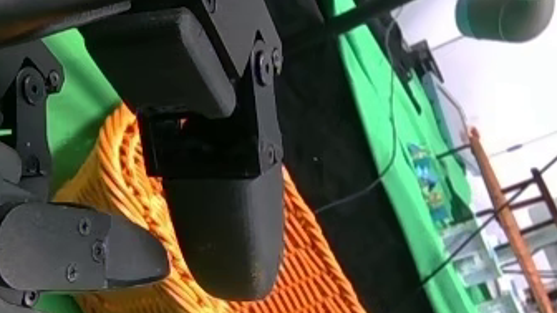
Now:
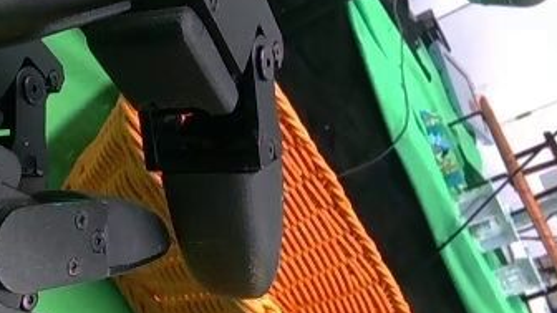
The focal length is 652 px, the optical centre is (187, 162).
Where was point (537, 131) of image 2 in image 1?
[526, 166]
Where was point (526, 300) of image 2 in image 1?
out of view
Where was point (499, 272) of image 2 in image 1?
[482, 307]
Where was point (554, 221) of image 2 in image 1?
[540, 255]
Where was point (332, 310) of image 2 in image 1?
out of view
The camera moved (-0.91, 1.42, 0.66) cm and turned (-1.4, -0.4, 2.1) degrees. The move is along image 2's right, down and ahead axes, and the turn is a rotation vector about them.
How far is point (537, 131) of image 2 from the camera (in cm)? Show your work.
In image 1: (526, 166)
Lens distortion: small
Corrected for the turn = (526, 166) rotated by (1.4, 0.4, -2.1) degrees = (532, 137)
Parallax in y = 137 - 131 = 6 px, too small to triangulate
Depth ≈ 181.3 cm
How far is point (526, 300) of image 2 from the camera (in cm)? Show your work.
In image 1: out of view, so can't triangulate
Depth ≈ 104.1 cm
